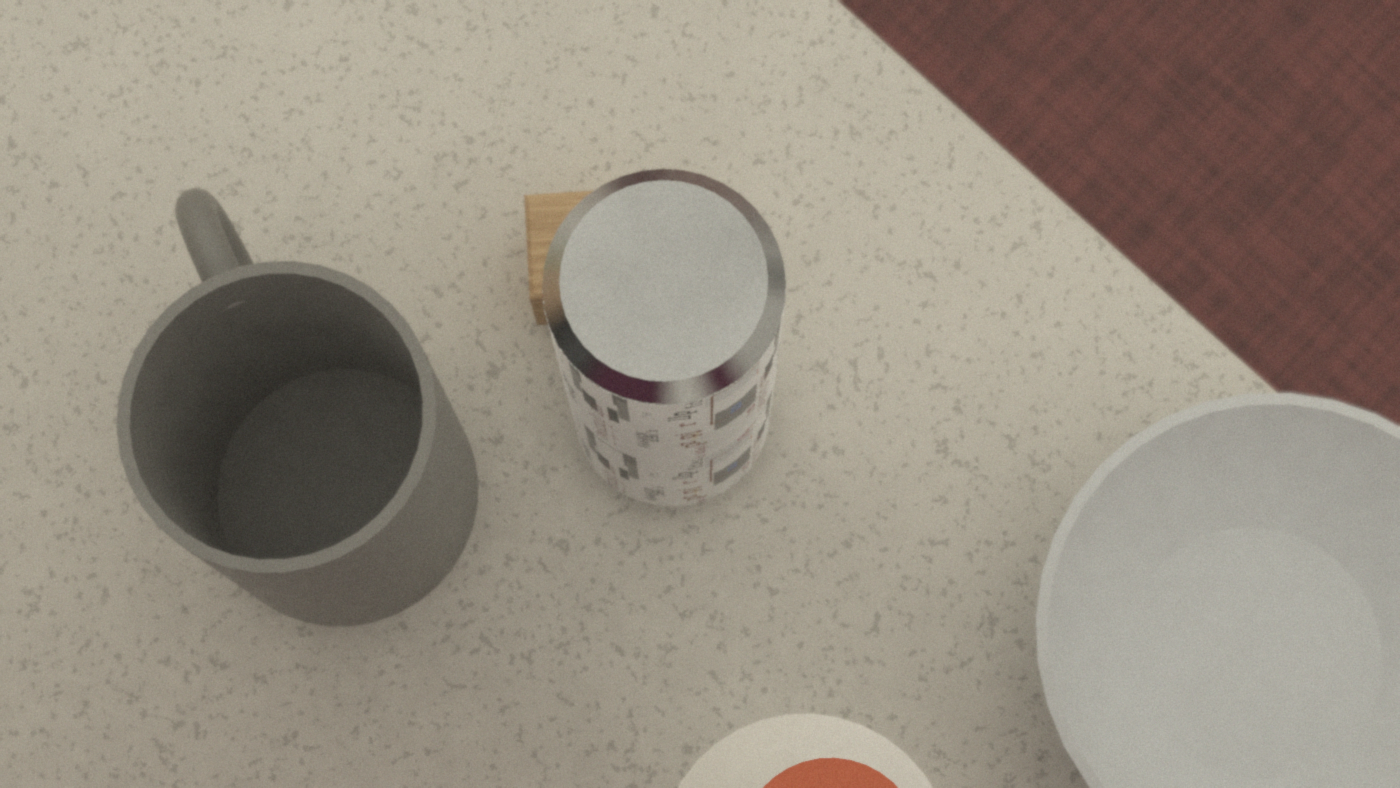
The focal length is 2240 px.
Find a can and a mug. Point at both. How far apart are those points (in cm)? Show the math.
Can: pixel (667, 332), depth ≈ 48.0 cm
Mug: pixel (295, 434), depth ≈ 60.8 cm
Offset across the image ≈ 10.6 cm
Depth offset = 60.8 - 48.0 = 12.8 cm
Distance = √(offset across the image² + depth offset²) = √(10.6² + 12.8²) = 16.6 cm
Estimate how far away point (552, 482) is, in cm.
60.9
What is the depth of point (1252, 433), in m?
0.586
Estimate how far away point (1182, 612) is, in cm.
59.7
